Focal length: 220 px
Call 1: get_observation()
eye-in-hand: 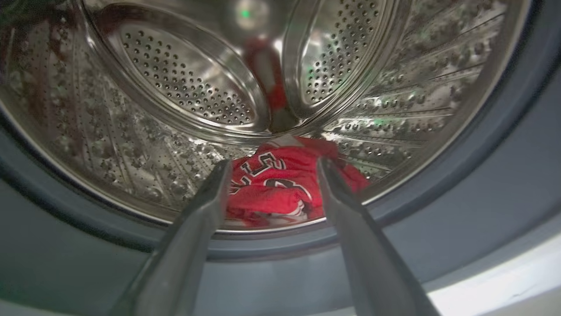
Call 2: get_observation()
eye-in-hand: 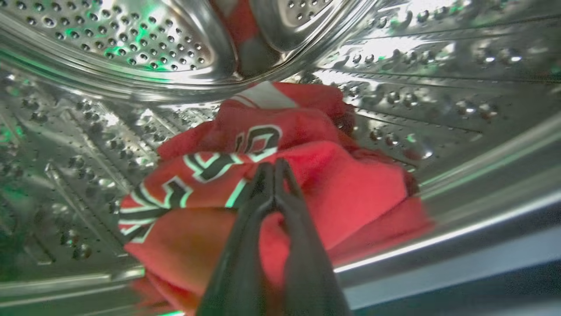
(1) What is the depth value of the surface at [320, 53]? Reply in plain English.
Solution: As far as I can tell, the surface at [320, 53] is 33.4 centimetres from the camera.
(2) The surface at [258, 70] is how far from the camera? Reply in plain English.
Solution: The surface at [258, 70] has a depth from the camera of 35.8 centimetres.
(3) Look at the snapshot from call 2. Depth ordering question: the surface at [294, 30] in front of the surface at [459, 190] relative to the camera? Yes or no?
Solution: no
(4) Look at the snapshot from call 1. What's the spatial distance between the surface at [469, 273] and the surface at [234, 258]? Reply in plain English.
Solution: A straight line from the surface at [469, 273] to the surface at [234, 258] would be 18.5 centimetres long.
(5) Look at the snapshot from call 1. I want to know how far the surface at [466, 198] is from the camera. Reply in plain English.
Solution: The range from the camera to the surface at [466, 198] is 16.5 centimetres.
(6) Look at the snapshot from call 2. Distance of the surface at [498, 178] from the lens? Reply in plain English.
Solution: The estimated depth of the surface at [498, 178] from the camera is 10.9 centimetres.
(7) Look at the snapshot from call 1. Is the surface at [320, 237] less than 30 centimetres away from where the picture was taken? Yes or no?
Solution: yes
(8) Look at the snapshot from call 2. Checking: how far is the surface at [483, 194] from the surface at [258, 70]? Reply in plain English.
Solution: Measured in 3D, the distance from the surface at [483, 194] to the surface at [258, 70] is 32.6 centimetres.
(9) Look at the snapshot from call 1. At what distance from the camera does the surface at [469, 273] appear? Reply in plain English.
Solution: The surface at [469, 273] appears at a camera distance of 14.5 centimetres.
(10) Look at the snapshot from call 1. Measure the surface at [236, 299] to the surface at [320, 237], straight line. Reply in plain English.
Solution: As the crow flies, the surface at [236, 299] to the surface at [320, 237] is 10.2 centimetres.
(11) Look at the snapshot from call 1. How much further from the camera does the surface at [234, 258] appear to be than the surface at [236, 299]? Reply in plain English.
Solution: Taking the surface at [236, 299] as the reference, the surface at [234, 258] is farther away by 3.0 centimetres.
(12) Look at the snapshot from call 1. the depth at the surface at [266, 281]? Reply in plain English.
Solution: The surface at [266, 281] sits 19.3 centimetres from the camera.
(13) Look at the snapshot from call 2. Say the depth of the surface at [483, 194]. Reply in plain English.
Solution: The range from the camera to the surface at [483, 194] is 10.9 centimetres.
